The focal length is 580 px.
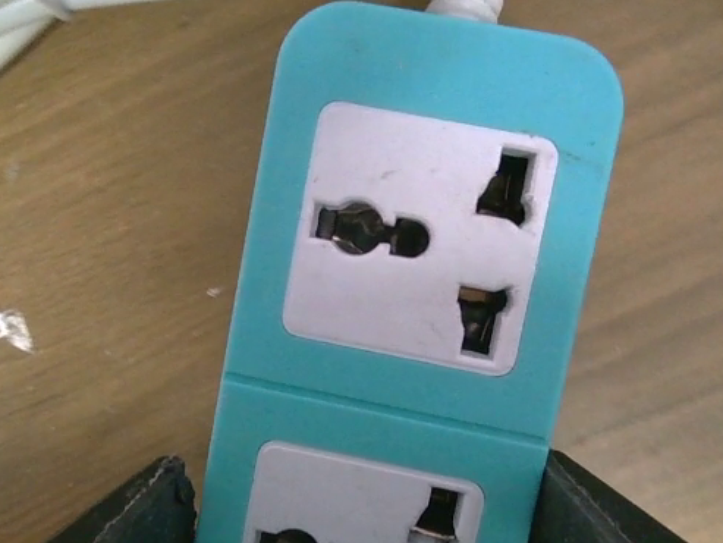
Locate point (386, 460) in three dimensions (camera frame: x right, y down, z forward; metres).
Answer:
(0.004, 0.027, 0.080)

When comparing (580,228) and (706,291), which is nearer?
(580,228)

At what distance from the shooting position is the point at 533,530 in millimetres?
85

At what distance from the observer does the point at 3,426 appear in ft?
0.387

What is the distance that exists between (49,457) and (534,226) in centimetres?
10.7

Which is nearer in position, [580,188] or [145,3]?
[580,188]

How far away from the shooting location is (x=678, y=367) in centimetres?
10.7

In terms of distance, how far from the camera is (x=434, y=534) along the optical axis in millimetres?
82

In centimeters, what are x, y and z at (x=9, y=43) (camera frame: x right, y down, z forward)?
(-6.4, -4.1, 10.4)

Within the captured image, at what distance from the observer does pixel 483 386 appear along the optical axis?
0.079 meters

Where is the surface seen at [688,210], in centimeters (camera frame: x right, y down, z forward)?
(6.0, -1.1, 10.6)

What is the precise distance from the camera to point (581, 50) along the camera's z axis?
0.077 metres

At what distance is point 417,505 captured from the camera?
8.0cm

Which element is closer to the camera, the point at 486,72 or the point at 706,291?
the point at 486,72

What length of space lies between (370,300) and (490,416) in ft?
0.077

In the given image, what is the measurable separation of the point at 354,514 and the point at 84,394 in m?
0.067

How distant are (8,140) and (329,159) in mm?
77

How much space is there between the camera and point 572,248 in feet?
0.255

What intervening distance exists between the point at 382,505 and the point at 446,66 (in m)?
0.061

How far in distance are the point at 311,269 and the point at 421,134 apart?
2.3cm

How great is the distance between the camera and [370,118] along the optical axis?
3.07 inches
